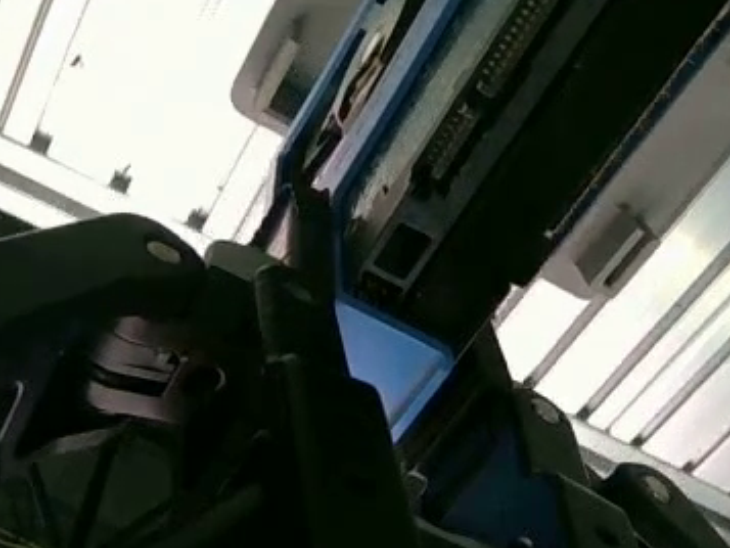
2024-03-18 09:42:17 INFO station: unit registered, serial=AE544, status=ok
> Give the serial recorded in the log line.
AE544
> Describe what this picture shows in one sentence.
Black gripper parts reach up towards a blue-framed object with exposed electronics and rows of pins, with bright white slatted panels behind it.
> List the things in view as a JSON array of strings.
["black gripper parts", "blue frame", "exposed electronics", "rows of pins", "grey plastic tabs", "white slatted panels"]
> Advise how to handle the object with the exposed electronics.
Hold it gently by its frame.
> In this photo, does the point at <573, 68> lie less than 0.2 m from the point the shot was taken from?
yes
